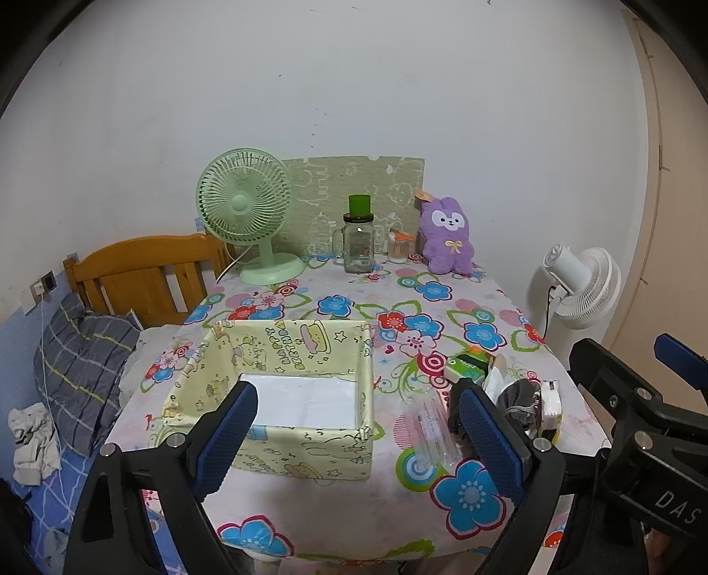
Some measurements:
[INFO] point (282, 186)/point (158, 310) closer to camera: point (282, 186)
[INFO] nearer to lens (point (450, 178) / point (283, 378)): point (283, 378)
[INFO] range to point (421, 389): 13.6 inches
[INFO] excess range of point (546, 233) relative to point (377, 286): 5.6 inches
